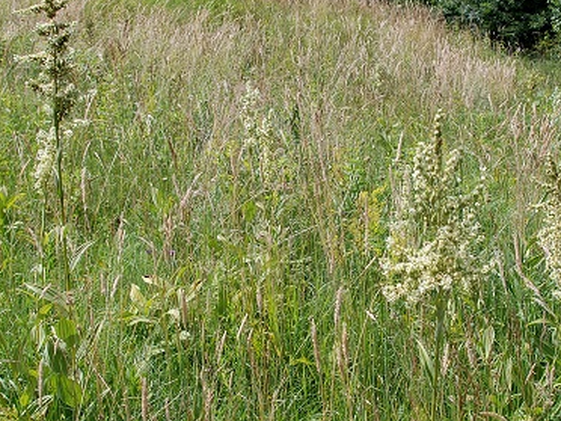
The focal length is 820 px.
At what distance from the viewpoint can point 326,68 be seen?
5819 mm

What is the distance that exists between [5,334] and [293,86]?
114 inches

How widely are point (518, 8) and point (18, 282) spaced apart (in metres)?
15.0

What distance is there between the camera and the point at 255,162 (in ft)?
11.1

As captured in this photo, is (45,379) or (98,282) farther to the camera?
(98,282)

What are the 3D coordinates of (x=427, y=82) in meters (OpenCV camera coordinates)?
(1.04, -0.91, 5.75)

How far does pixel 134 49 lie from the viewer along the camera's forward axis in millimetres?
5603

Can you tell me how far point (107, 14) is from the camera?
7.26m

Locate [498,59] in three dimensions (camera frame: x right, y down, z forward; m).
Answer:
(2.59, -1.81, 9.59)

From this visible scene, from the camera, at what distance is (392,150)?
13.1 ft

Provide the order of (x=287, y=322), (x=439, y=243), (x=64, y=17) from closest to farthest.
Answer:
(x=439, y=243)
(x=287, y=322)
(x=64, y=17)

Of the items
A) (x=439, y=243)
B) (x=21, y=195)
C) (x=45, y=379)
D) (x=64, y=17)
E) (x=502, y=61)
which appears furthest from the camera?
(x=502, y=61)

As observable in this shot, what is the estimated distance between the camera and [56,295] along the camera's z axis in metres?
2.21

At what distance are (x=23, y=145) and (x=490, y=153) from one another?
84.2 inches

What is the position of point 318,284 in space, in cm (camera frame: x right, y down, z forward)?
(13, 24, 266)

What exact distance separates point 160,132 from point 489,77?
3.75 m

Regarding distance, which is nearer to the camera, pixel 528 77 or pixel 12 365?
pixel 12 365

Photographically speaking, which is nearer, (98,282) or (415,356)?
(415,356)

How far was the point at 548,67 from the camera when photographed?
42.2 feet

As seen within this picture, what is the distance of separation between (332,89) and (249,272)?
2480 millimetres

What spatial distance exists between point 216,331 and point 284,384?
0.24 m

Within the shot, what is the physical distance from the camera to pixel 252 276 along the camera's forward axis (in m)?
2.56

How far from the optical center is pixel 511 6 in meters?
15.8
